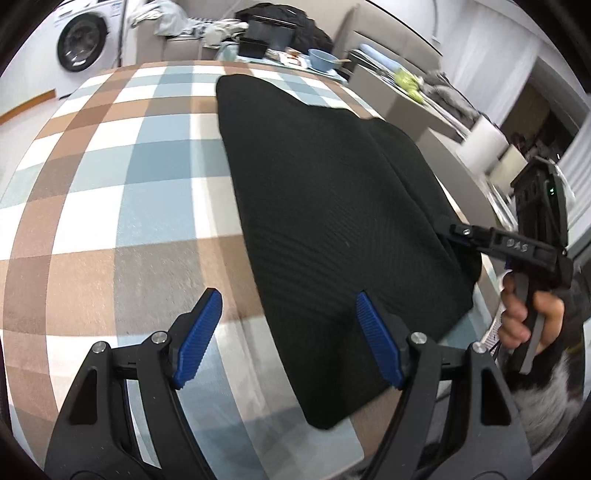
> What depth does the camera see the point at x=246, y=379 at (meters)?
~0.137 m
> Of the point at x=335, y=405 and the point at x=437, y=202, which lies nearer to the camera?
the point at x=335, y=405
> Between the point at x=417, y=117 and the point at x=375, y=318, which is further from where the shot was taken?
the point at x=417, y=117
> How far off is the point at x=296, y=318 from whoever took this picture (meters)?
~0.148 m
> How far is the point at x=437, y=202 away from the point at x=282, y=43 (meters)?
~1.450 m
> How far would I have to move to get from the point at x=296, y=318 to the point at x=417, y=117 in a straight line (meters)?
~1.154 m
> Where along the depth axis is the point at x=282, y=43, counting from the camera (meters)?
~1.109 m
